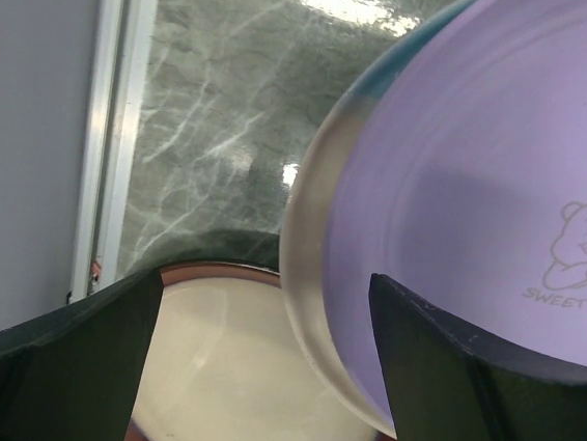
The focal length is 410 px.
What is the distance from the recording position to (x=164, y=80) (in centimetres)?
19.6

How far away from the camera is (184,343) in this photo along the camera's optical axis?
0.24 m

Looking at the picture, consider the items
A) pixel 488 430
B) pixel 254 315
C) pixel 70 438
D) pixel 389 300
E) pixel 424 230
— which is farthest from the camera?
pixel 254 315

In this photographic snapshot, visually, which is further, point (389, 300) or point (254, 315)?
point (254, 315)

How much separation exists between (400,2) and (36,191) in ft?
0.70

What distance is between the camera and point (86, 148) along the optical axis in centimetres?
23.4

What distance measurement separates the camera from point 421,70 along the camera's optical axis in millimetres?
123

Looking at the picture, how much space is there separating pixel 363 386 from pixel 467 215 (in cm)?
7.6

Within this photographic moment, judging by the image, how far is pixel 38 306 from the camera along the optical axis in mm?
267

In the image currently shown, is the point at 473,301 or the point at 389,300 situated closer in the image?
the point at 389,300

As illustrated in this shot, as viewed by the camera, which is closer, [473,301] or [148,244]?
[473,301]

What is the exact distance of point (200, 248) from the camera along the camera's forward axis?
0.744 ft

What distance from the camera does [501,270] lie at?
15.8 cm

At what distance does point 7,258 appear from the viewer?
0.23m

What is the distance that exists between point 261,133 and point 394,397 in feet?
0.44

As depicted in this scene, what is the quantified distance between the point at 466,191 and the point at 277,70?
99mm

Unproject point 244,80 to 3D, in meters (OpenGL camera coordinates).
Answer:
(-0.023, 0.065, -0.191)

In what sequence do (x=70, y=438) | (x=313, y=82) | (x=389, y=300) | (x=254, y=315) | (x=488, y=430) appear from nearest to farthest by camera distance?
(x=488, y=430)
(x=70, y=438)
(x=389, y=300)
(x=313, y=82)
(x=254, y=315)

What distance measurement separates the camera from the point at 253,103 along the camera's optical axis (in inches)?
7.65

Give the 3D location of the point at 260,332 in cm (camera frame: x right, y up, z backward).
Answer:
(-1.9, -6.4, -23.0)

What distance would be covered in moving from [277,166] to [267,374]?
125 mm

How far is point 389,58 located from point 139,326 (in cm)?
11.3

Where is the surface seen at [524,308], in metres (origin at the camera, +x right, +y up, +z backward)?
(0.092, -0.035, -0.162)
